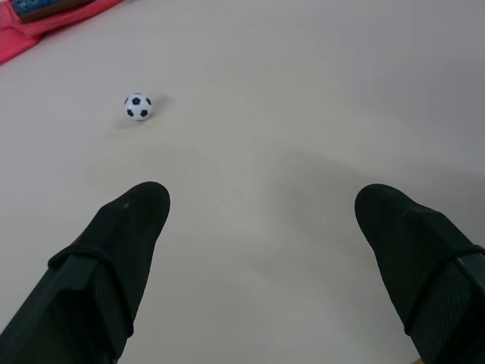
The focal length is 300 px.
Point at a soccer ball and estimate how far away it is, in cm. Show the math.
Pixel: (137, 104)
Edge pixels: (136, 93), (140, 121)
Span in pixels = √((140 - 136)² + (121 - 93)²) = 28 px
Actual span ≈ 2.6 cm
Distance from the camera = focal length × actual span / span in pixels = 300 × 2.6 / 28 = 27.9 cm
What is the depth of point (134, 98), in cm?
26.9
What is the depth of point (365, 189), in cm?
10.0
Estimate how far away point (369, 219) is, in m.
0.095
